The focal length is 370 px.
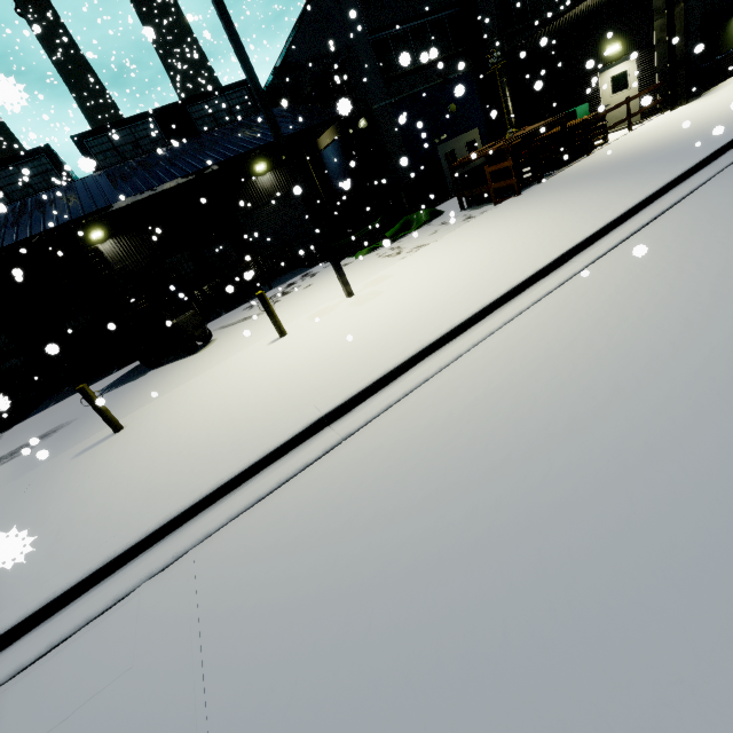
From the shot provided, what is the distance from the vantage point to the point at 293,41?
62.5 ft

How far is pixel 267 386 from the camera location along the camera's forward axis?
6508 mm

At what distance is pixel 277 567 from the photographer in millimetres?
3314

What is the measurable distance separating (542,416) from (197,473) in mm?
4244

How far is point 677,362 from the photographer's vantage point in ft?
11.4

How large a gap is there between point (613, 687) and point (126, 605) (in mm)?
4169

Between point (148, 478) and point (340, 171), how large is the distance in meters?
21.6

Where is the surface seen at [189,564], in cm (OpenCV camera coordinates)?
(-184, 206, 382)

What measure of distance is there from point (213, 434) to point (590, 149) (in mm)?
16061

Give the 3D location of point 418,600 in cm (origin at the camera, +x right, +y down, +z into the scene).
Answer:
(37, 164, 257)

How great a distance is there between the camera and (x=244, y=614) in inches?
120

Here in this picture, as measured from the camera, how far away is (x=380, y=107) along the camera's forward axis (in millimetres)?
16703

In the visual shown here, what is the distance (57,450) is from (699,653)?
11.7 meters

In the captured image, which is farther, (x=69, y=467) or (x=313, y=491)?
(x=69, y=467)

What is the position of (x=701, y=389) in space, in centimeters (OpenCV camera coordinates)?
(285, 20, 312)

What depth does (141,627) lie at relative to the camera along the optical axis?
337 cm

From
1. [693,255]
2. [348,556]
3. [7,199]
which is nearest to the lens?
[348,556]

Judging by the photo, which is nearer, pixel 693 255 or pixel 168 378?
pixel 693 255

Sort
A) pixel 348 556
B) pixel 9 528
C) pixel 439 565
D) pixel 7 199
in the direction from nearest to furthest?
1. pixel 439 565
2. pixel 348 556
3. pixel 9 528
4. pixel 7 199

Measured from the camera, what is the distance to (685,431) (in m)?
2.85

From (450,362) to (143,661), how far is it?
14.6 ft

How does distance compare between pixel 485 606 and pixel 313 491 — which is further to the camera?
pixel 313 491

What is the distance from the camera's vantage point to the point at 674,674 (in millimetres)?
1790
